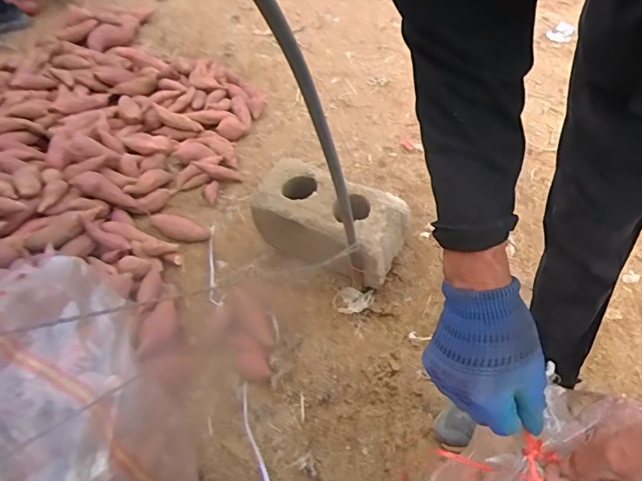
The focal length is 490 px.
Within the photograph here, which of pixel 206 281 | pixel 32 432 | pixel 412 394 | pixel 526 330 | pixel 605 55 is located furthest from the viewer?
pixel 206 281

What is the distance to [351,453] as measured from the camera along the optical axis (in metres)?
0.98

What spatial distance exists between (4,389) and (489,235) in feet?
2.02

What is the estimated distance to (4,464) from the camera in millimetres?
638

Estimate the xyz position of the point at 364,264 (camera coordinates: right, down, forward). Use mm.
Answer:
(104, 54, 1131)

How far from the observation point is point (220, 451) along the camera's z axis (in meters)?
1.03

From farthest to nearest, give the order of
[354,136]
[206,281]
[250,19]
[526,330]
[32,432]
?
[250,19] → [354,136] → [206,281] → [32,432] → [526,330]

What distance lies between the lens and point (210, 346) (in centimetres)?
123.2

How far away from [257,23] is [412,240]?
1338 millimetres

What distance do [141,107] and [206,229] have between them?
57.4 cm

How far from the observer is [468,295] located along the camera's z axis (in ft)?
1.35

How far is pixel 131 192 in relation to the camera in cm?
145.8

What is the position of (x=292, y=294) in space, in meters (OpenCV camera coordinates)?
(-0.068, 0.135, 1.263)

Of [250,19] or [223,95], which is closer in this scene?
[223,95]

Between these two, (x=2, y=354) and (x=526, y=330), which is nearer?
(x=526, y=330)

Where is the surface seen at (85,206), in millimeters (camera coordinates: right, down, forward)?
(-618, -90, 1393)

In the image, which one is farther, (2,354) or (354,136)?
(354,136)

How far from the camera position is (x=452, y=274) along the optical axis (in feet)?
1.41

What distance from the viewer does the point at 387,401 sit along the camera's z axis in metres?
1.02

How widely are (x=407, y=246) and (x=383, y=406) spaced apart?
16.37 inches

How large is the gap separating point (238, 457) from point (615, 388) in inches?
31.29

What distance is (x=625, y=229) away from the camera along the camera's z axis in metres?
0.64

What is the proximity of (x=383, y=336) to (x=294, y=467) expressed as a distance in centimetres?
32.9
